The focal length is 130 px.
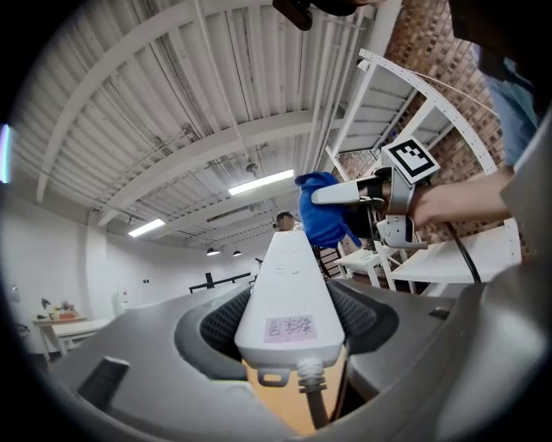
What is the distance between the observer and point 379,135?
1.073m

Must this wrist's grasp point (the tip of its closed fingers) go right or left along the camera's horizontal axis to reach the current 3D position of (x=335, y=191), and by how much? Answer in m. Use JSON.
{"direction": "right", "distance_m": 0.065}

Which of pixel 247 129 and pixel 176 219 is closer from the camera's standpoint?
pixel 247 129

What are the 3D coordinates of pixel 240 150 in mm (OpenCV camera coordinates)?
(-761, -1175, 2046)

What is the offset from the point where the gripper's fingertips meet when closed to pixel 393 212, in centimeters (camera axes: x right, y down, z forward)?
(12.5, -6.0, 2.1)

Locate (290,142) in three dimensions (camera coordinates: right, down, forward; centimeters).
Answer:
(11.1, -140.3, 221.9)

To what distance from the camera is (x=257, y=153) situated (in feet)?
7.298

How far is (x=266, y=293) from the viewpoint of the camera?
0.299 ft

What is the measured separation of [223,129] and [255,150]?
68.9 centimetres

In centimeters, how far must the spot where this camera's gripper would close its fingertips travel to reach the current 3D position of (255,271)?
227.2

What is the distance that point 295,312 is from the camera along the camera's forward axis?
72 millimetres

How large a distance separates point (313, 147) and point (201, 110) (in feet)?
6.572

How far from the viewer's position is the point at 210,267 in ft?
14.749

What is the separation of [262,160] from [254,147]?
1.244 feet

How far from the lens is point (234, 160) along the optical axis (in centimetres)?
219.6

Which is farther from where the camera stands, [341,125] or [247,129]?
[341,125]

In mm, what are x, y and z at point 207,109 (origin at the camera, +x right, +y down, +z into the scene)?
(-964, -1374, 1211)

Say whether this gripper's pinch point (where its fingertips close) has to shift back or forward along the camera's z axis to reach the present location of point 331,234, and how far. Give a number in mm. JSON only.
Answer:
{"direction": "forward", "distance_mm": 74}

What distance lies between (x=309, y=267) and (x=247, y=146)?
1.957 m

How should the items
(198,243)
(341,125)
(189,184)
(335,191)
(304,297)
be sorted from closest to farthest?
(304,297), (335,191), (341,125), (189,184), (198,243)

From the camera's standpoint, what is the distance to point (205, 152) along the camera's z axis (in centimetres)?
149.2

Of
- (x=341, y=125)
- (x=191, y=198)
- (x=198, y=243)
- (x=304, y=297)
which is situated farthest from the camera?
(x=198, y=243)

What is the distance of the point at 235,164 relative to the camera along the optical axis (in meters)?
2.303

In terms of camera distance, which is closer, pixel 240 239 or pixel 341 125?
pixel 341 125

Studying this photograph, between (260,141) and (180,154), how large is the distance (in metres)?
1.185

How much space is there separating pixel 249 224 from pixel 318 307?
4384 mm

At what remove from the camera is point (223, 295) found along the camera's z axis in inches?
2.90
